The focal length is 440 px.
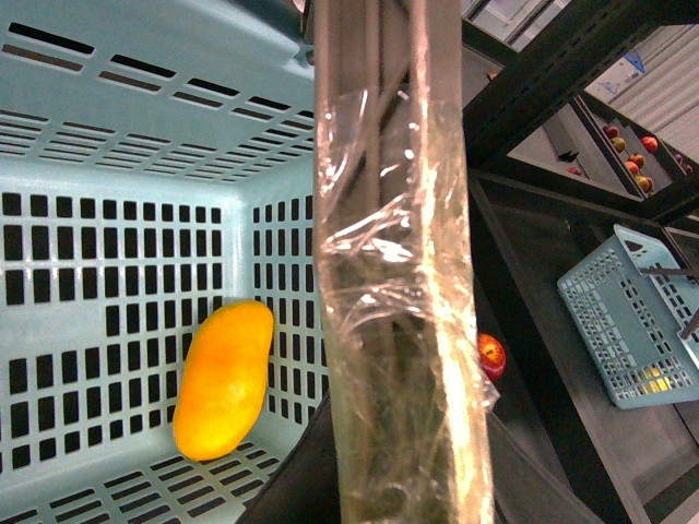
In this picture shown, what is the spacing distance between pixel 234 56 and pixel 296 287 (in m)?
0.18

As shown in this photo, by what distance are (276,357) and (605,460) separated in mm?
629

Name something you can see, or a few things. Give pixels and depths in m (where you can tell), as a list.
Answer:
- mango (224, 380): 0.301 m
- plastic-wrapped handle (399, 329)
- basket (132, 131): 0.230 m

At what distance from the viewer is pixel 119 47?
0.512ft

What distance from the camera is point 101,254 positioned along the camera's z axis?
302 millimetres

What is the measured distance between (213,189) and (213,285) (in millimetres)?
78

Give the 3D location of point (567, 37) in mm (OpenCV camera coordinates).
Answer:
(356, -376, 705)

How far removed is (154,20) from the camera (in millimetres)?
145

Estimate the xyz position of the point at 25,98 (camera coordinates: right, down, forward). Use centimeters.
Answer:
(-13.9, -7.2, 18.4)

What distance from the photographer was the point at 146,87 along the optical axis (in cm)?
18.9

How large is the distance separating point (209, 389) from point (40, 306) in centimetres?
11.9

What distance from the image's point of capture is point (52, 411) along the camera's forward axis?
10.96 inches

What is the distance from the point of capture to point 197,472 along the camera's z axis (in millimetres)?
289

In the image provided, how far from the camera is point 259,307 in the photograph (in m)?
0.34

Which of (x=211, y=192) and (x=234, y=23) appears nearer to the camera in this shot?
(x=234, y=23)

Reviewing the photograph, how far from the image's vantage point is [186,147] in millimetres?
260

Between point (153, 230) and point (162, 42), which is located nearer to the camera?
point (162, 42)

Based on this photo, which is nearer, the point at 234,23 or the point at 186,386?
the point at 234,23
